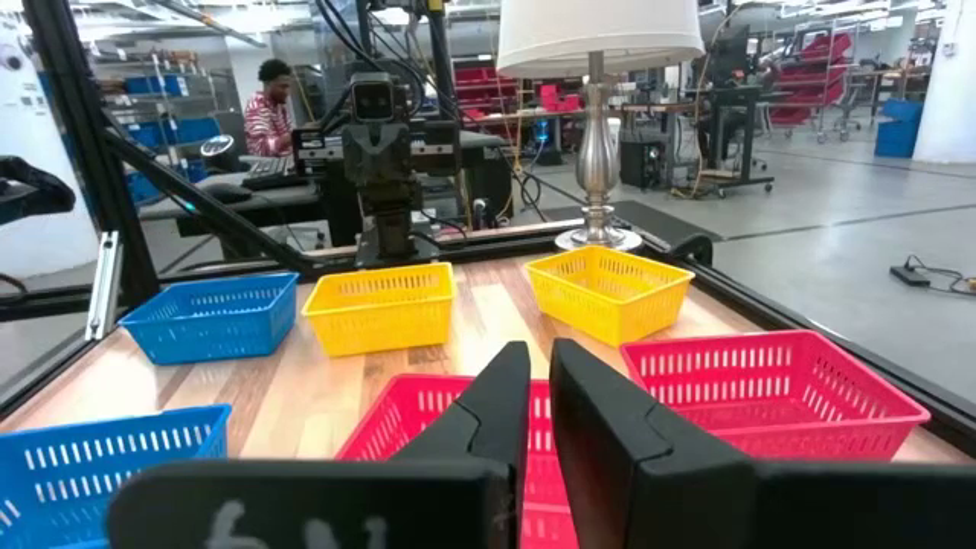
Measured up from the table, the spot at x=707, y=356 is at 2.0 inches.
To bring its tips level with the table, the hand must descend 7.7 inches.
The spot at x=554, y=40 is 11.3 inches above the table.
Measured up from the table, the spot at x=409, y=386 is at 2.5 inches.
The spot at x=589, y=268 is 0.9 inches above the table.
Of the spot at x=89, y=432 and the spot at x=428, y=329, the spot at x=428, y=329 is lower.
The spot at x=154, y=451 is 1.6 inches above the table.
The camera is 10.0 inches above the table.
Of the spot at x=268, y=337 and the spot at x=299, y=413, the spot at x=299, y=413 is lower.
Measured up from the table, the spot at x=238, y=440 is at 0.0 inches.
